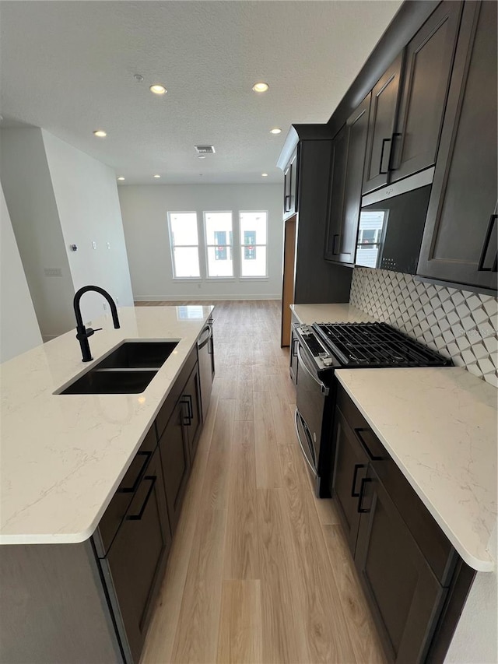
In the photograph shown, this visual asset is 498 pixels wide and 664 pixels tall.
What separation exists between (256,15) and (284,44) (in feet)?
1.11

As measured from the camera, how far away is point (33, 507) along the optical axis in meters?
0.68

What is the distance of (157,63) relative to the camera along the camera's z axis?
7.13 ft

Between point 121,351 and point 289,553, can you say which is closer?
point 289,553

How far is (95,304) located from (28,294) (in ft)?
4.95

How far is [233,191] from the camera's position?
6.77 metres

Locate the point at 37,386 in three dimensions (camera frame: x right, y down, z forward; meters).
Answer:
(-0.97, 0.25, 1.26)

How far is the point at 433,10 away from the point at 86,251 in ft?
16.3

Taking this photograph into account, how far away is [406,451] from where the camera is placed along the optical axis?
88 centimetres

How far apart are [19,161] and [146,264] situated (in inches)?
146

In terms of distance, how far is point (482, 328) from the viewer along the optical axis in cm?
126

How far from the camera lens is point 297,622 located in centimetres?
120

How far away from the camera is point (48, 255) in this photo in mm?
4055

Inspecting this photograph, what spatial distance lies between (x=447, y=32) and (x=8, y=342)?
166 inches

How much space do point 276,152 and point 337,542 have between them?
495cm

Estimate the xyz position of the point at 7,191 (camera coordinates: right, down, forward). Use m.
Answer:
(-3.32, -1.93, 3.75)

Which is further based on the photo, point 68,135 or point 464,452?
point 68,135

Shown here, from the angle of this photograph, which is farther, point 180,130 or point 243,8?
point 180,130

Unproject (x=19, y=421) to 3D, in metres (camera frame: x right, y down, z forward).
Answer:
(-0.85, 0.33, 1.01)

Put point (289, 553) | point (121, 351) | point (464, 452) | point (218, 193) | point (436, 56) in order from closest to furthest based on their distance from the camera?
point (464, 452) → point (436, 56) → point (289, 553) → point (121, 351) → point (218, 193)

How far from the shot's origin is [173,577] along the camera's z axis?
53.6 inches

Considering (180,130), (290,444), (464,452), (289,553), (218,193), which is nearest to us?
(464,452)

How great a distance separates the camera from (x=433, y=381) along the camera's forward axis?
1.29 meters
